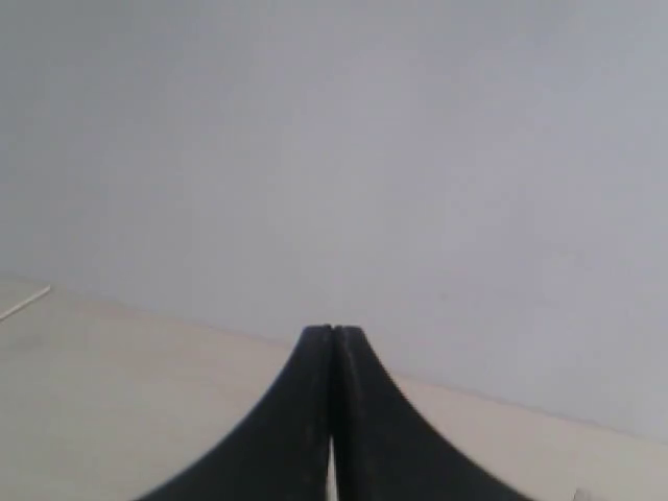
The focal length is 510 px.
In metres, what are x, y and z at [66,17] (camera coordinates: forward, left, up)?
(0.611, 0.312, 0.247)

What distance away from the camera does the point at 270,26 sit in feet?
1.97

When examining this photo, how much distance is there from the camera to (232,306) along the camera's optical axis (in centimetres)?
69.4

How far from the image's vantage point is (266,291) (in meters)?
0.69

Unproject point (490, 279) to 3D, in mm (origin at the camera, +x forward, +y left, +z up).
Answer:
(664, -204, -67)

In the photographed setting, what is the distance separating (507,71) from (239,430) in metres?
0.60

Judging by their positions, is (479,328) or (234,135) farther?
(479,328)

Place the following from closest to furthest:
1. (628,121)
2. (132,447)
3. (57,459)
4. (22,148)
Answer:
(57,459) < (132,447) < (628,121) < (22,148)

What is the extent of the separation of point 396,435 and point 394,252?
1.944 feet

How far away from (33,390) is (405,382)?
0.44 metres

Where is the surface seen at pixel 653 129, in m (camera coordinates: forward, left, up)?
(0.606, -0.376, 0.113)

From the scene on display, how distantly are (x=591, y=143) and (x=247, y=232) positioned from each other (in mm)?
433

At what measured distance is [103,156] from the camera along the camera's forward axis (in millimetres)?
653

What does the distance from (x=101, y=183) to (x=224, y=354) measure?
0.27 meters

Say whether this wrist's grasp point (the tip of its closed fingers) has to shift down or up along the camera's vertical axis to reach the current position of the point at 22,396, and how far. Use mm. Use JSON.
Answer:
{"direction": "down", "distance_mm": 126}

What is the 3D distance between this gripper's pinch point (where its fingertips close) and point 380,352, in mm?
598

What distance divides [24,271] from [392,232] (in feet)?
1.63

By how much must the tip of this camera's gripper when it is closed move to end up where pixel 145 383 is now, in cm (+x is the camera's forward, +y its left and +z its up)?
(43.2, 20.0, -13.5)

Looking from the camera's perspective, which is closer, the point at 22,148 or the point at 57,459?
the point at 57,459

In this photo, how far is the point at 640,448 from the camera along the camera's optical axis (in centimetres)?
68.4

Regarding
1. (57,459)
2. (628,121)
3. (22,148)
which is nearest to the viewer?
(57,459)

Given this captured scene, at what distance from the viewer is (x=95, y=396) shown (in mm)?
512

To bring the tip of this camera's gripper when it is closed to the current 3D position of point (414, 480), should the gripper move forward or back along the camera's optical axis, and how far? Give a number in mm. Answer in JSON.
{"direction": "back", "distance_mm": 57}

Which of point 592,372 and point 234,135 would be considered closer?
point 234,135

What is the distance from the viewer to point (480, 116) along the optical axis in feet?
2.01

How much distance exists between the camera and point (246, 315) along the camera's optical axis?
69.6 centimetres

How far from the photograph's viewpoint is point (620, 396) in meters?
0.69
